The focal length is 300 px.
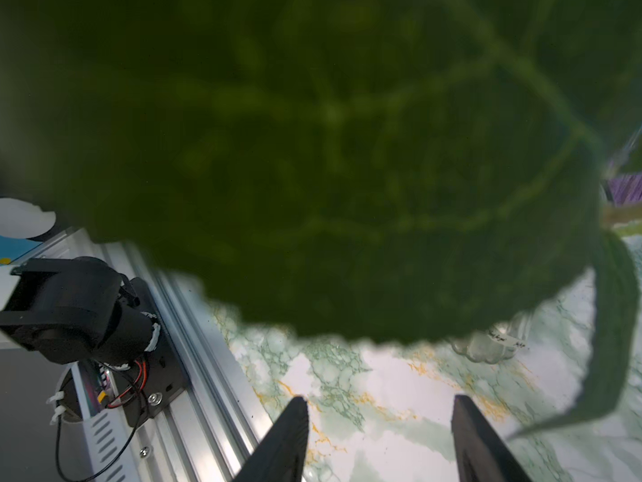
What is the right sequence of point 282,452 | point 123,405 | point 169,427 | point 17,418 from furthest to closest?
point 17,418 > point 123,405 > point 169,427 > point 282,452

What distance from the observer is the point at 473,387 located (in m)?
0.305

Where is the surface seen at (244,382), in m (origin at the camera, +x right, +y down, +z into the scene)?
(-0.087, 0.158, 0.382)

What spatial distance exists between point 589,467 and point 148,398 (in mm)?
479

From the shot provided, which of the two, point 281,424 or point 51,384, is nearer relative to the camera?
point 281,424

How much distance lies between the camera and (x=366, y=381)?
1.115 feet

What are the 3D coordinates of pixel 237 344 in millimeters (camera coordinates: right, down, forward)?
(-103, 124, 410)

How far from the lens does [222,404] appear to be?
1.232ft

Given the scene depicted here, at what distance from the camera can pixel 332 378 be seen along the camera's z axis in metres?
0.352

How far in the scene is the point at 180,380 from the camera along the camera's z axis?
39.9 centimetres

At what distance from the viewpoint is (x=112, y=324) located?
1.329 feet

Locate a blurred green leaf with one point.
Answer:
[343,140]

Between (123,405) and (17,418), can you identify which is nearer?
(123,405)

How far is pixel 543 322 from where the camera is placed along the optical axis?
1.041ft

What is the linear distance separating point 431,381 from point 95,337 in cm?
36.6

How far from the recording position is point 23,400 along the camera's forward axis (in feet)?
1.515

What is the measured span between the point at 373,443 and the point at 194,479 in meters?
0.192

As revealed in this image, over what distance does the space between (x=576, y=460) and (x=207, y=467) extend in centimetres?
37.2
